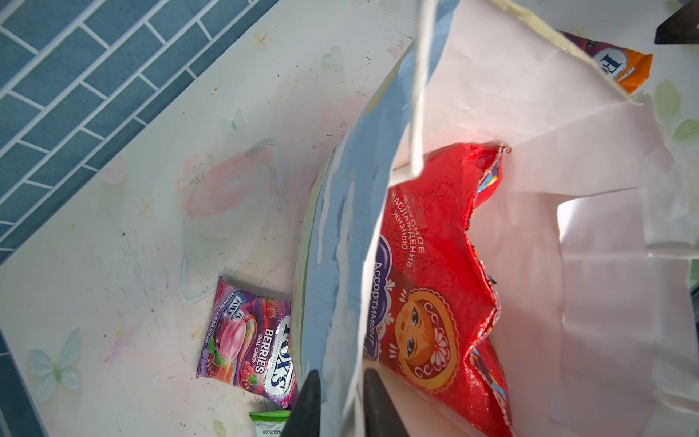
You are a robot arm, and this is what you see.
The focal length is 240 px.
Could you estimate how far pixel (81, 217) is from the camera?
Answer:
Close to 43.6 centimetres.
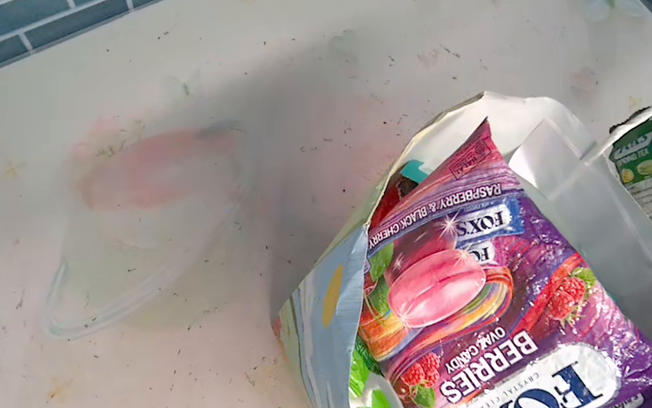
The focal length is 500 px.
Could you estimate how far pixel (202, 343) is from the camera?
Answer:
Close to 46.0 centimetres.
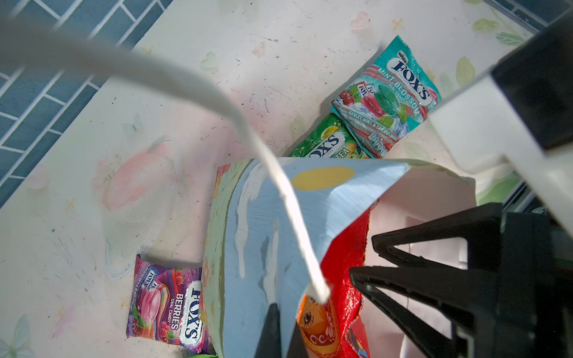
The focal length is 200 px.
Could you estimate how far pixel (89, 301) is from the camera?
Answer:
Close to 38.9 centimetres.
